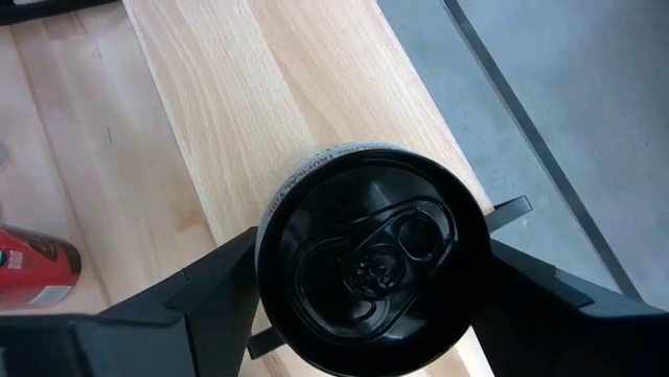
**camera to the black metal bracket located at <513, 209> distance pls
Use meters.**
0.225 m

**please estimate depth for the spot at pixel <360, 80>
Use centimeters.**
27.0 cm

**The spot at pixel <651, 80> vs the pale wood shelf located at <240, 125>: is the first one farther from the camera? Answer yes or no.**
Yes

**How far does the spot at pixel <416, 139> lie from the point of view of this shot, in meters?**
0.264 m

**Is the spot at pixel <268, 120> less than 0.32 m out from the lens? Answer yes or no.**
Yes

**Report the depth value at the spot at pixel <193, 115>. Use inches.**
9.3 in

